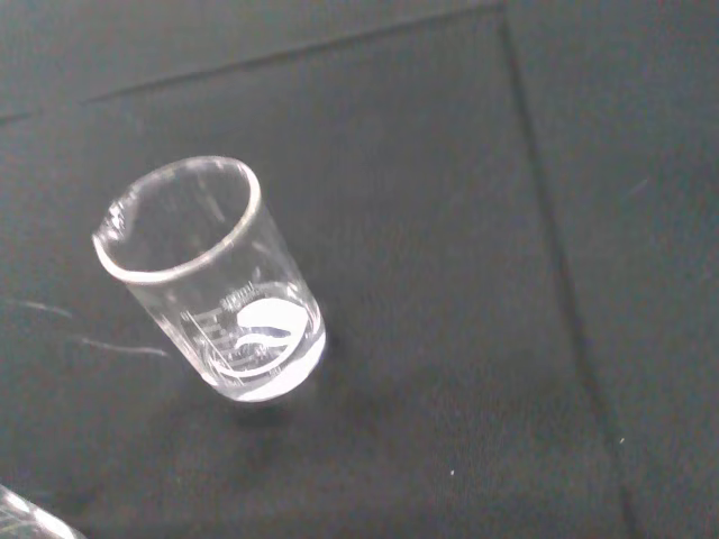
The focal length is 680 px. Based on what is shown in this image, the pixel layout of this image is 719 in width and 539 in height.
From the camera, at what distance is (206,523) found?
0.286 m

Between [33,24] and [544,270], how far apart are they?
0.578 meters

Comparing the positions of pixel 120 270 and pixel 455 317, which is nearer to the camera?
pixel 120 270

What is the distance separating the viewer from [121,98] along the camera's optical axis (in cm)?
53.2

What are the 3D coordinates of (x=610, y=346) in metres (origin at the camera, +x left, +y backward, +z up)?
(-0.105, -0.292, -0.032)

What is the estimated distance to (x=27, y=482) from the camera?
0.323 metres

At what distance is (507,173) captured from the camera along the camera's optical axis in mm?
374

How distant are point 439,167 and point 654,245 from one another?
0.409 feet

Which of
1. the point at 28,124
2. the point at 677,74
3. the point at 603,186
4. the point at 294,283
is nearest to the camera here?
the point at 294,283

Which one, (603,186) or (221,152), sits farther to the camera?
(221,152)

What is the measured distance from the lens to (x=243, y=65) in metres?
0.519

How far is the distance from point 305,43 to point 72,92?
196mm

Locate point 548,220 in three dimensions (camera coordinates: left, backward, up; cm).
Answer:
(-9.3, -34.6, 2.5)

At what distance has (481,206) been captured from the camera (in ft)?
1.193

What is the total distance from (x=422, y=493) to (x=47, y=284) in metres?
0.266

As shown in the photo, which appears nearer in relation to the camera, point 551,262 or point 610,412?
point 610,412

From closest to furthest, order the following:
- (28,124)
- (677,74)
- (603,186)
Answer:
(603,186), (677,74), (28,124)

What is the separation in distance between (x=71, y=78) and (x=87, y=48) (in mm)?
45

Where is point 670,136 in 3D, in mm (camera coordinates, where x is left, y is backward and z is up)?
(-161, -362, 70)

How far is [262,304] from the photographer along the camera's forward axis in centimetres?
28.6

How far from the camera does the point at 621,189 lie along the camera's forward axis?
34.7 centimetres

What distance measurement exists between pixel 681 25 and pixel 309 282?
27.7 cm

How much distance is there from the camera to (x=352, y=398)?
1.007 feet
